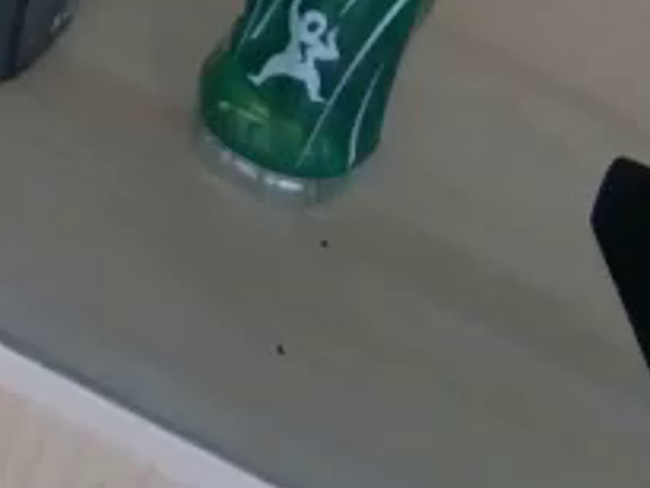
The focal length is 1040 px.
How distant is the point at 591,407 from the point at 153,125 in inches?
7.87

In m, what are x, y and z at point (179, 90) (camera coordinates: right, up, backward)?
(-0.062, 0.065, -0.432)

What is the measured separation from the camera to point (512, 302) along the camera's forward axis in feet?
1.404

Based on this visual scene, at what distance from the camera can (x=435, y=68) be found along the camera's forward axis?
0.503 meters

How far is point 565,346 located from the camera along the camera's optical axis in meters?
0.427

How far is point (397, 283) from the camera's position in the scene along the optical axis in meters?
0.412

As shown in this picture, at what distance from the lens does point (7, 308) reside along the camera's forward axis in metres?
0.334

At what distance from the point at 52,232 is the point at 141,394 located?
0.070m

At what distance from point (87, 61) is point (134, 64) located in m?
0.021

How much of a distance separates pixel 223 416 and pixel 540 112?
0.241m

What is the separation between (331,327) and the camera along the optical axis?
38.6cm

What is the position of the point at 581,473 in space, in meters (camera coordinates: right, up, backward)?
(0.089, -0.083, -0.395)

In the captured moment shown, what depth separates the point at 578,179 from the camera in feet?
1.598

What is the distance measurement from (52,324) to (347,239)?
12.9 centimetres

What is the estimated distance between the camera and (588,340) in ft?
1.425

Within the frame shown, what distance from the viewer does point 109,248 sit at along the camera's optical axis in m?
0.367

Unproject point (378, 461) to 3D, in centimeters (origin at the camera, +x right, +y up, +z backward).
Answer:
(1.7, -7.4, -36.1)
